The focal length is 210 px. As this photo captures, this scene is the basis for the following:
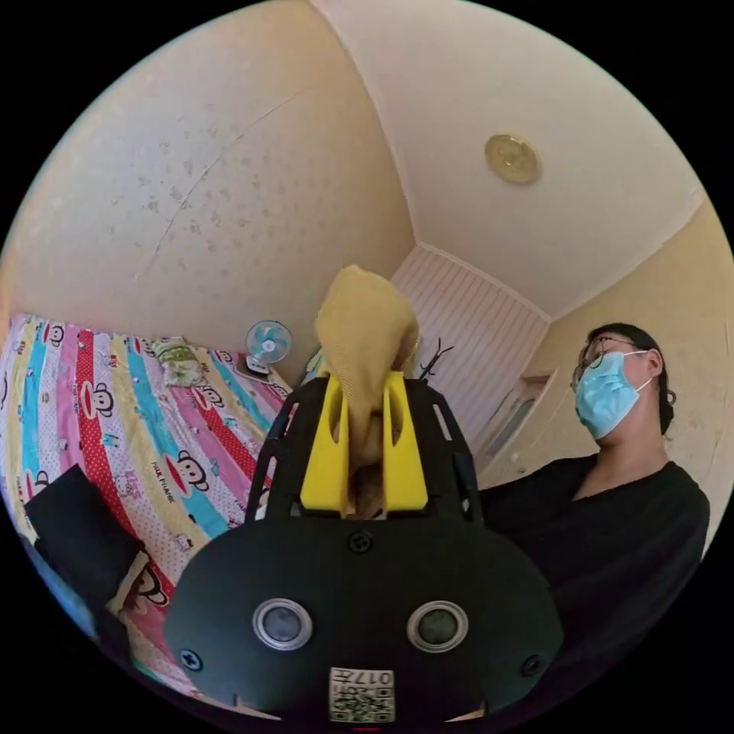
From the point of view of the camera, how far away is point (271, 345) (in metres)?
1.653

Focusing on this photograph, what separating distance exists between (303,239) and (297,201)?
0.351 metres

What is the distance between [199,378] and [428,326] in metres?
2.570

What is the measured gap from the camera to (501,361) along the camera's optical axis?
8.253 feet

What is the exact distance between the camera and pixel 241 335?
5.546 feet

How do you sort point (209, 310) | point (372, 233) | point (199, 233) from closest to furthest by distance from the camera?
point (199, 233) → point (209, 310) → point (372, 233)

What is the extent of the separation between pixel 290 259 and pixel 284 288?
0.273 meters

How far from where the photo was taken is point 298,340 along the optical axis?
2336 millimetres

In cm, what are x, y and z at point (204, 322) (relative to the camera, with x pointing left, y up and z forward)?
(127.2, 40.2, 132.6)

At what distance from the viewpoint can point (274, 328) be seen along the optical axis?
5.290 ft

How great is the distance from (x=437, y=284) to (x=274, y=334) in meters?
2.257

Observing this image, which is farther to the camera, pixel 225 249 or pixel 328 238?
pixel 328 238

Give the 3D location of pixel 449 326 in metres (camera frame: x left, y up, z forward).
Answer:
(-1.029, 0.643, 2.696)

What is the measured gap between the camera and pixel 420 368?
266.2 centimetres

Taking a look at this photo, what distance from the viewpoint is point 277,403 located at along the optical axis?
1.555 m

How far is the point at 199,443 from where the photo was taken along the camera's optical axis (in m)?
0.792

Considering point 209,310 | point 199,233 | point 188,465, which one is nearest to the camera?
point 188,465

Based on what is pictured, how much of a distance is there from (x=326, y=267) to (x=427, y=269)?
1573 mm

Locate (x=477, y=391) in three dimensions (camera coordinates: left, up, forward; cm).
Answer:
(-137.2, -21.7, 258.4)

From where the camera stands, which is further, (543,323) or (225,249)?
(543,323)

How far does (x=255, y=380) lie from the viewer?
5.304 ft

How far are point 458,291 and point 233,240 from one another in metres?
2.658

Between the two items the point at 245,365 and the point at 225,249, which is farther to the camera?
the point at 245,365
